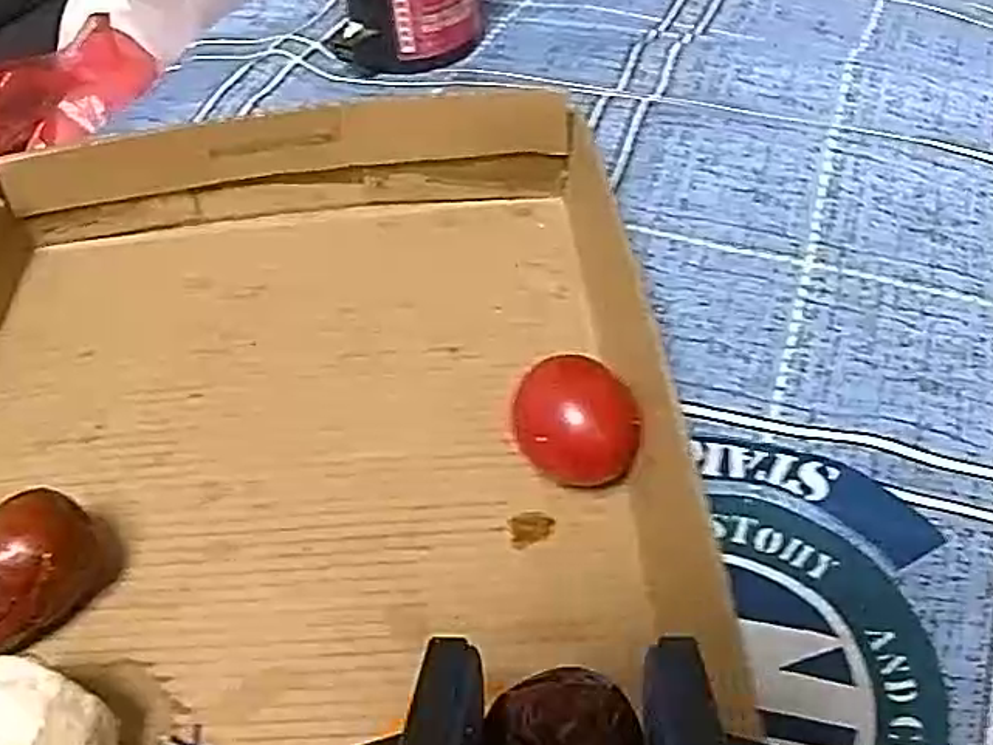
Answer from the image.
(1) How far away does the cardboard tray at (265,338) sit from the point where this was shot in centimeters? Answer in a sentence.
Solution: As far as I can tell, the cardboard tray at (265,338) is 27.1 cm from the camera.
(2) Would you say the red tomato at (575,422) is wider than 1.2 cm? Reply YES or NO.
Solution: YES
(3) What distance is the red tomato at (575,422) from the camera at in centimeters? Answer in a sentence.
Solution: The camera's distance to the red tomato at (575,422) comes out to 22.1 cm.
